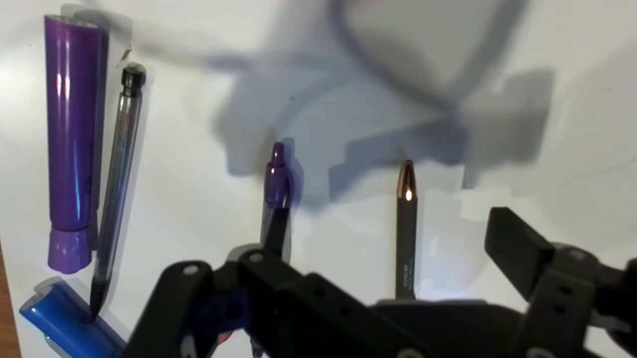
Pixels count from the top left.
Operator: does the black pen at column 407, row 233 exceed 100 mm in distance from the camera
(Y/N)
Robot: Y
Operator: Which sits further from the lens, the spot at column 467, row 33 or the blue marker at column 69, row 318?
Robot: The blue marker at column 69, row 318
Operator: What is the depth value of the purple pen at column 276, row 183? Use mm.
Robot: Approx. 186 mm
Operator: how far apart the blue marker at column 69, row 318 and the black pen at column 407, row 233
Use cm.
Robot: Approx. 19.4 cm
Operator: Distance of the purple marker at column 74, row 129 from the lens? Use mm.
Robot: Approx. 159 mm
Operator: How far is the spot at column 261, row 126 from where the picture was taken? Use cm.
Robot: Approx. 18.1 cm
